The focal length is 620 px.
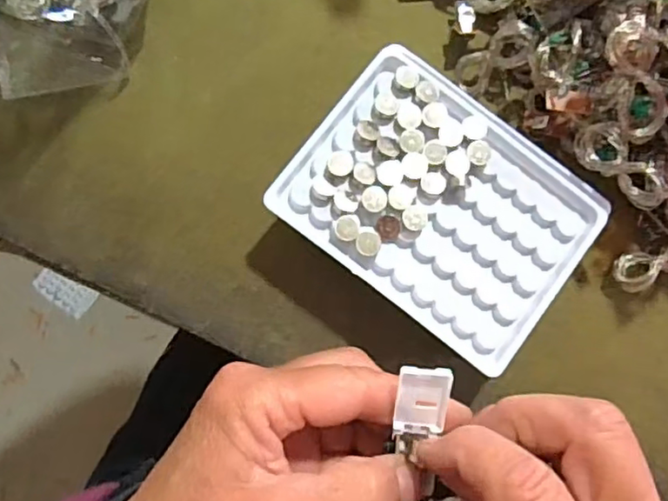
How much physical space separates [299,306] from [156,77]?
13.6cm

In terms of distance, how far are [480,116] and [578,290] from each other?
0.103 m

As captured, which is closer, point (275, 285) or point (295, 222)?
point (295, 222)

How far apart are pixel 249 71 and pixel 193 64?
28 mm

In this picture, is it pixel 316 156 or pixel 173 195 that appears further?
pixel 173 195

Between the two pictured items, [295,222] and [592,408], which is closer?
[592,408]

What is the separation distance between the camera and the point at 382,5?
0.321 metres

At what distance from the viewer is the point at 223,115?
31.2cm

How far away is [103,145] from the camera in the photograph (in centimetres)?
31.4

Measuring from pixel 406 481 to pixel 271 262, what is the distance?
0.418 ft

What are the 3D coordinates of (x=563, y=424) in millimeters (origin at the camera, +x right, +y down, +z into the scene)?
(75, 57, 199)

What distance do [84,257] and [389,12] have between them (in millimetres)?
195

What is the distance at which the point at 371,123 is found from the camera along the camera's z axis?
281mm

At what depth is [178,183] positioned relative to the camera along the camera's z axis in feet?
1.021

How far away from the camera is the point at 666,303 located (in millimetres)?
308

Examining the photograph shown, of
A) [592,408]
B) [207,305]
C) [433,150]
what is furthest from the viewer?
[207,305]

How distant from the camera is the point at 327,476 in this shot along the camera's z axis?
21.4 cm

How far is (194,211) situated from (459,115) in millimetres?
136

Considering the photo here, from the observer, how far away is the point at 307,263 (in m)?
0.309

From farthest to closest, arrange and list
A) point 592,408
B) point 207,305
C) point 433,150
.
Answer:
1. point 207,305
2. point 433,150
3. point 592,408

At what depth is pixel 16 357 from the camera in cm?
103.4

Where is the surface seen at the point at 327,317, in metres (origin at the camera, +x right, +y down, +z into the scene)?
(-0.003, 0.033, 0.307)

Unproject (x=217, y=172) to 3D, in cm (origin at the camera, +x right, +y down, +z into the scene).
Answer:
(-5.7, -3.9, 31.1)
